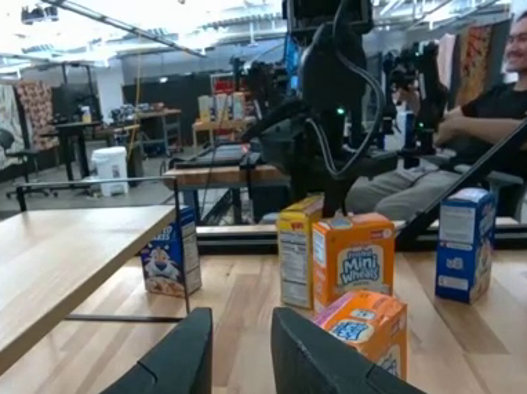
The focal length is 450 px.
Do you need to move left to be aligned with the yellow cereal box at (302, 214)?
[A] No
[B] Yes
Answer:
[A] No
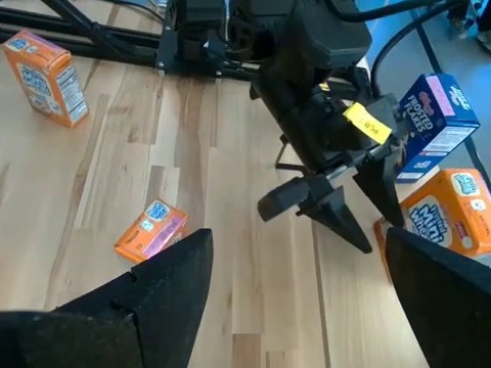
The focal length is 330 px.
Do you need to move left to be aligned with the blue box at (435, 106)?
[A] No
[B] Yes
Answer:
[A] No
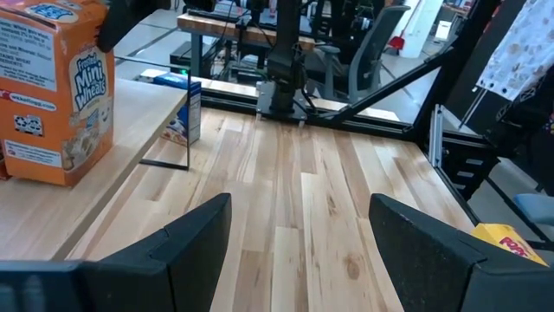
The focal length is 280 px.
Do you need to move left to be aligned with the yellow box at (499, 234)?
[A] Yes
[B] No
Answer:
[B] No
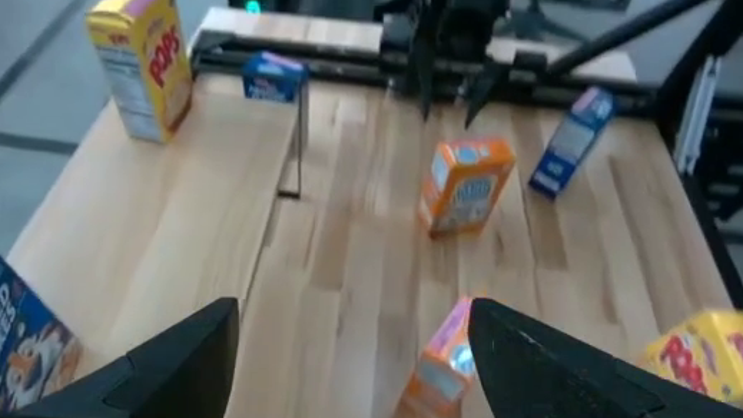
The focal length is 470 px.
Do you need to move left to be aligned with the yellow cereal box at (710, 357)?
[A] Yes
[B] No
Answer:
[B] No
